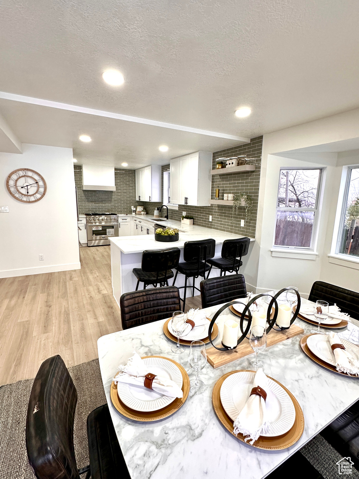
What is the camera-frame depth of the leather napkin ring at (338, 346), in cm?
116.9
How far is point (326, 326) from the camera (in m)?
1.451
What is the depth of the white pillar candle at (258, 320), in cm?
120.6
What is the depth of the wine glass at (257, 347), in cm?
104.1
